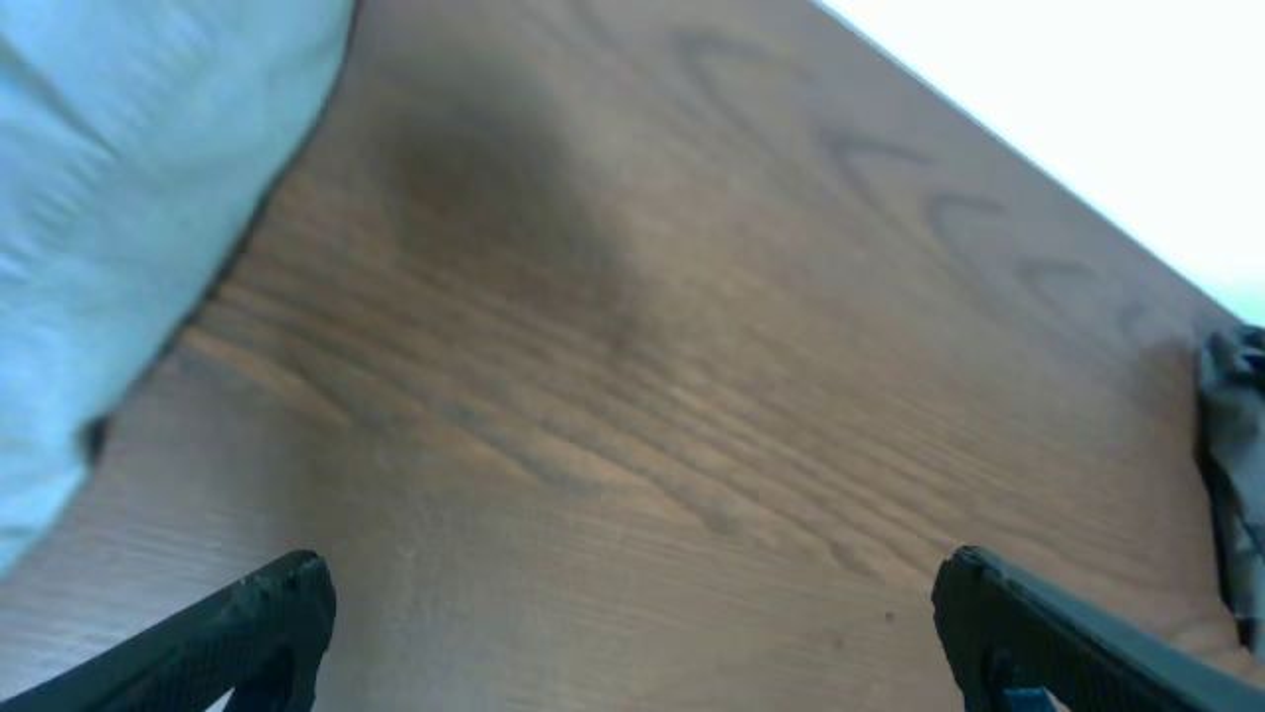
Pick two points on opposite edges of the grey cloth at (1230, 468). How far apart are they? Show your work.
Actual size ≈ 23.9 cm
Opposite edges: (1230, 331), (1230, 608)
Apparent size = 608 − 331 = 277 px
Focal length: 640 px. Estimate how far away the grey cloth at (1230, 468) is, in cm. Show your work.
Distance = focal length × actual size / apparent size = 640 × 23.9 / 277 = 55.2 cm
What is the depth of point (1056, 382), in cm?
47.8
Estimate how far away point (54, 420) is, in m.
0.180
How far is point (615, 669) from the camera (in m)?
0.272
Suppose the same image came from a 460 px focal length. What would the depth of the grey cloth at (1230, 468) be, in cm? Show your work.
Distance = focal length × actual size / apparent size = 460 × 23.9 / 277 = 39.7 cm
